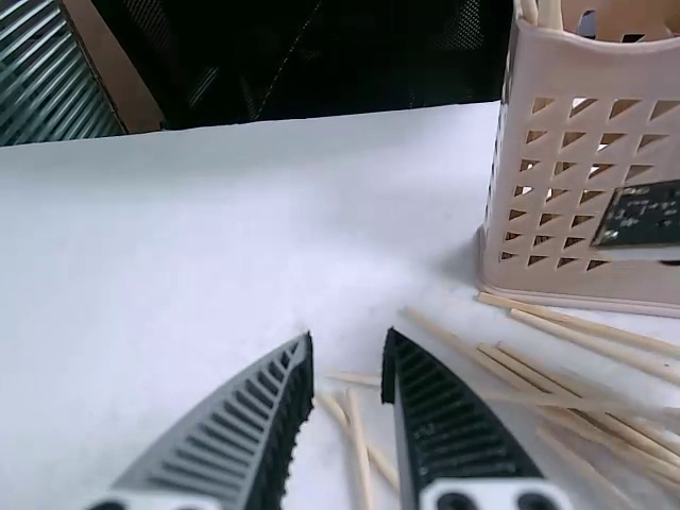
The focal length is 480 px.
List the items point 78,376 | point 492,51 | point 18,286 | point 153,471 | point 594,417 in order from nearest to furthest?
1. point 153,471
2. point 594,417
3. point 78,376
4. point 18,286
5. point 492,51

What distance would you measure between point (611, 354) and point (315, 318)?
0.159m

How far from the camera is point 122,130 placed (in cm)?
93.3

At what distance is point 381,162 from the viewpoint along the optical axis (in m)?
0.389

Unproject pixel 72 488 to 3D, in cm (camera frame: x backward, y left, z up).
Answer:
(-22.6, 12.6, -11.0)

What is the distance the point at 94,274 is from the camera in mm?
331

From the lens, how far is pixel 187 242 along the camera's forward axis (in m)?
0.345

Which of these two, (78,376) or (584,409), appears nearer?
(584,409)

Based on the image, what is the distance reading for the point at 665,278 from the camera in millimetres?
248

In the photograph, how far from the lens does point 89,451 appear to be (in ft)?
0.782

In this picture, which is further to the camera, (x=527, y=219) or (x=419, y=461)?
(x=527, y=219)

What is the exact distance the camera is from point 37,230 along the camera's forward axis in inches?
14.75

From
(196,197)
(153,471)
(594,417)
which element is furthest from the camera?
(196,197)

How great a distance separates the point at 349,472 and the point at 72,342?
0.184 meters

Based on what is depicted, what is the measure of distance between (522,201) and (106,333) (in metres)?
0.248

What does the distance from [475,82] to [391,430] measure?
1.470ft

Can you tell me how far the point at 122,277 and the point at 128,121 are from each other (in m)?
0.706

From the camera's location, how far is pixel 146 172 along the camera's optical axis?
0.415 meters

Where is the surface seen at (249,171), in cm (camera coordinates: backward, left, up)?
(-40.1, 7.6, 7.0)

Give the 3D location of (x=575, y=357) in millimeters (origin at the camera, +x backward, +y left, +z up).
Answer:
(-249, -121, -52)

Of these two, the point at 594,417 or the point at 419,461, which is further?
the point at 594,417

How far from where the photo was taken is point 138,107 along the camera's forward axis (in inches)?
35.36

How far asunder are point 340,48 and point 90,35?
0.508m
